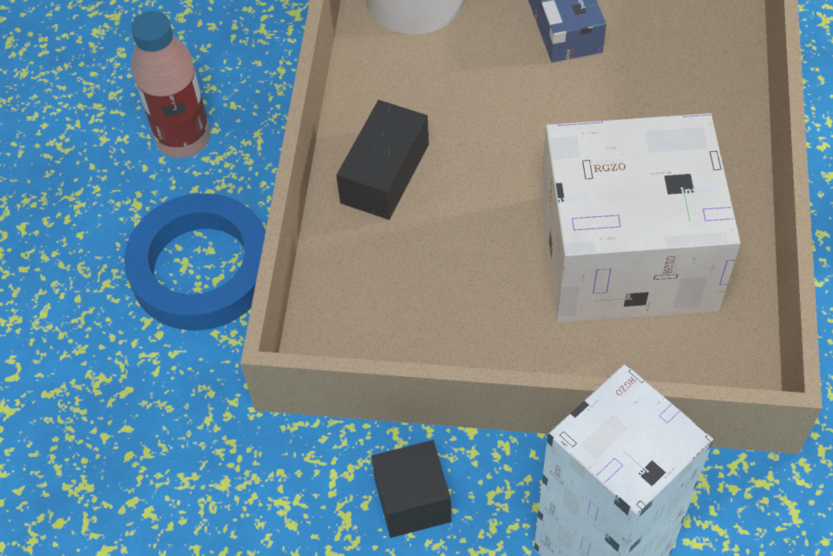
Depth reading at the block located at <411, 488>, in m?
Roughly 0.920 meters
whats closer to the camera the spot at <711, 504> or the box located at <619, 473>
The box located at <619, 473>
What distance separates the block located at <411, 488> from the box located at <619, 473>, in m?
Roughly 0.199 meters
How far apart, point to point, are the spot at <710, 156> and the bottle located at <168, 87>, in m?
Roughly 0.420 meters
